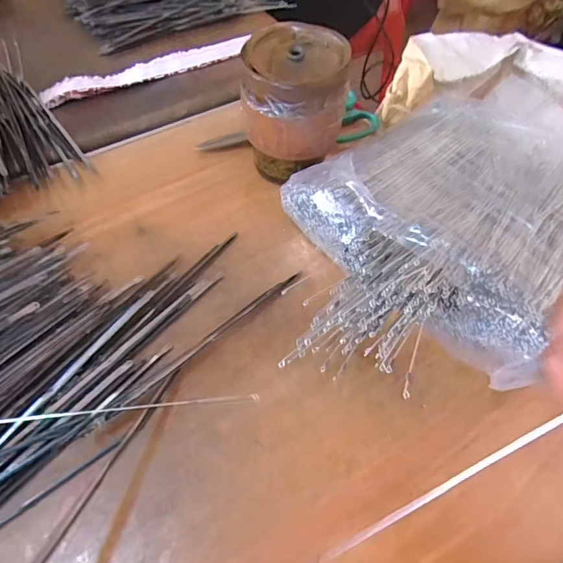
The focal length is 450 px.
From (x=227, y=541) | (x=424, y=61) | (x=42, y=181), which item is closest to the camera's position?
(x=227, y=541)

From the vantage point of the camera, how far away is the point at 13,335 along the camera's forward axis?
0.294 m

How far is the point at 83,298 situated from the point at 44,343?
0.136 ft

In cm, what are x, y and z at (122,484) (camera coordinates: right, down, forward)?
(-9.5, 12.1, 26.9)

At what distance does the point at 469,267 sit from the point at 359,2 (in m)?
0.792

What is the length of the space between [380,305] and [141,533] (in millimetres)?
190

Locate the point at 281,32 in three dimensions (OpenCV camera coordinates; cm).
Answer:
(0.0, -20.3, 36.7)

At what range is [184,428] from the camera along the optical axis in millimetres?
292

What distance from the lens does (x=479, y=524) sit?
0.860ft

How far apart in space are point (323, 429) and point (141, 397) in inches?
4.63

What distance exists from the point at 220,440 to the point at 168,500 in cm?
4.5

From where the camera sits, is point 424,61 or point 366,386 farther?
point 424,61

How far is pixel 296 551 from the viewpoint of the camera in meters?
0.252

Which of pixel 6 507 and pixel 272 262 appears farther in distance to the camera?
pixel 272 262

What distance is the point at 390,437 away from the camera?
0.287 m

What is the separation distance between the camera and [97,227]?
38.1 centimetres

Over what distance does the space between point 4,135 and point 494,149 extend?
420mm

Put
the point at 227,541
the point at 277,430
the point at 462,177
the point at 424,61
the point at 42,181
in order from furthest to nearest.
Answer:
1. the point at 424,61
2. the point at 42,181
3. the point at 462,177
4. the point at 277,430
5. the point at 227,541

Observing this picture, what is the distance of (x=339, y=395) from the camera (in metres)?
0.300

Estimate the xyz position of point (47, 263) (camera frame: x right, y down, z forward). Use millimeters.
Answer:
(-174, -14, 335)

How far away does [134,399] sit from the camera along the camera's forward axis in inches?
11.25

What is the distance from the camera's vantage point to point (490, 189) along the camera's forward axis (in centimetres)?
32.9

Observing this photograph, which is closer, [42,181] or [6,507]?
[6,507]
